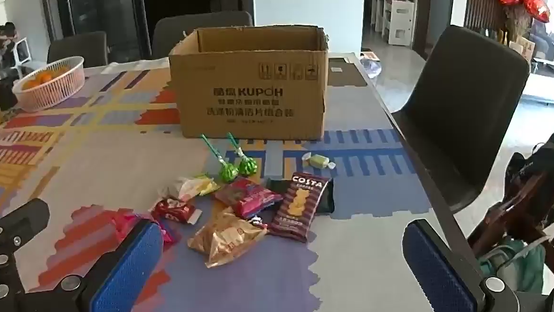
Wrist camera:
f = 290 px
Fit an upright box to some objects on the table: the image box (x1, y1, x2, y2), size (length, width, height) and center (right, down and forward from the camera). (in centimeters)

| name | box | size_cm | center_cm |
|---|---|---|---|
| gold snack bag | [188, 208, 267, 268] | [6.7, 5.8, 4.1] | [-5.3, 8.7, 29.3] |
| maroon Costa snack packet | [268, 172, 329, 242] | [8.5, 4.2, 2.3] | [2.7, 6.0, 34.0] |

